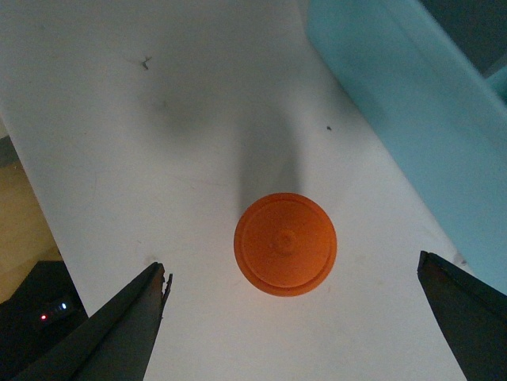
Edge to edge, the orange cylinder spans 4.3 centimetres.
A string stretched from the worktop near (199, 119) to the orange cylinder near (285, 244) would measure 13.5 centimetres.
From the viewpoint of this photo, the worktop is 23.1 centimetres away.
